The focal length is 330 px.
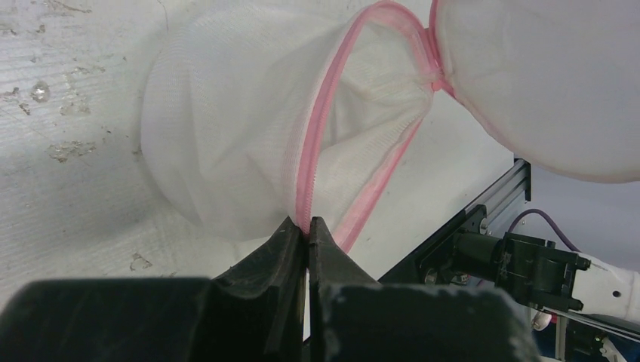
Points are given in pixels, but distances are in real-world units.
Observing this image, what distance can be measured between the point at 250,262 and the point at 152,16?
187 mm

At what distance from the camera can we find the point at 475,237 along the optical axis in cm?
45.8

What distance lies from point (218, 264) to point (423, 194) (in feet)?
0.916

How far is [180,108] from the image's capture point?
8.17 inches

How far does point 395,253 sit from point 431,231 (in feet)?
0.265

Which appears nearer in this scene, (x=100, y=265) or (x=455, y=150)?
(x=100, y=265)

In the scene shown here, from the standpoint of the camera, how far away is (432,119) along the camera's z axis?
16.41 inches

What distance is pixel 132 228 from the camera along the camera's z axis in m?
0.206

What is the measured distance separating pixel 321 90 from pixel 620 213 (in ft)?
2.294

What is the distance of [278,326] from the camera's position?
7.0cm

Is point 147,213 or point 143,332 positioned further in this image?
point 147,213

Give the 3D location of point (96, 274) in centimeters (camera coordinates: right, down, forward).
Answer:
(-13.5, 5.4, 19.6)

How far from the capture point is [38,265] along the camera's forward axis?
0.178m

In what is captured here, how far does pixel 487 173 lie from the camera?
1.791 ft

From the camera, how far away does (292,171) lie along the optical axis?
127mm

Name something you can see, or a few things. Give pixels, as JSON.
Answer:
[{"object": "laundry bag", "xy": [226, 113]}]

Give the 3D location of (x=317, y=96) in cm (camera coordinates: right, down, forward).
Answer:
(0.0, -3.5, 13.0)

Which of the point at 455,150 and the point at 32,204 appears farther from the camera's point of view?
the point at 455,150
